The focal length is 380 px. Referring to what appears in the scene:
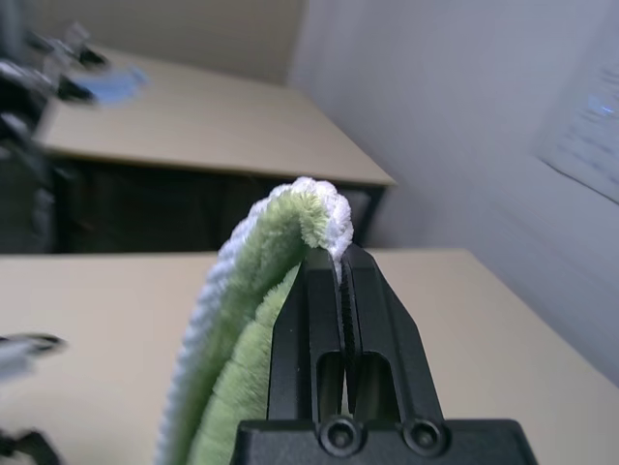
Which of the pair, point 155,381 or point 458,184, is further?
point 458,184

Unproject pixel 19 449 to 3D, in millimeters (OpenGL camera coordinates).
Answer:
(-229, -175, -304)

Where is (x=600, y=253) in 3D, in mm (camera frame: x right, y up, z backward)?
(833, -60, -1060)

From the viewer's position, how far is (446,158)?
5.001 feet

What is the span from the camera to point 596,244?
3.503ft

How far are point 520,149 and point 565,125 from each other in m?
0.145

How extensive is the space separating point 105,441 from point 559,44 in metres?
1.493

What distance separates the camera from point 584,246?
43.07 inches

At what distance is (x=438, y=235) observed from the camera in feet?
5.109

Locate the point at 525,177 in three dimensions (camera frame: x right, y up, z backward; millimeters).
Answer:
(730, 179, -1247)

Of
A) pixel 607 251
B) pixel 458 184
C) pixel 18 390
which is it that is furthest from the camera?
pixel 458 184

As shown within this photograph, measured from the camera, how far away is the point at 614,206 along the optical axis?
1.034m

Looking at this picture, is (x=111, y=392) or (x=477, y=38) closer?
(x=111, y=392)

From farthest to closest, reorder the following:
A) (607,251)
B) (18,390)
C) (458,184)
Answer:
(458,184) → (607,251) → (18,390)

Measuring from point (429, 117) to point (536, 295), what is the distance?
81.5 cm

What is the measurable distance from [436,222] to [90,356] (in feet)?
4.469

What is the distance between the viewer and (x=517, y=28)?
127.1cm

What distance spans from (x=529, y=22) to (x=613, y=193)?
62.5 cm

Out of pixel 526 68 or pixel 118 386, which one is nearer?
pixel 118 386

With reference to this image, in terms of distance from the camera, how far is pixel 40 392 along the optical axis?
454 mm

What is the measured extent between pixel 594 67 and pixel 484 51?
1.298 ft

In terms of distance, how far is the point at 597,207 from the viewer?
1.067m

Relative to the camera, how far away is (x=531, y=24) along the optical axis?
1233 mm
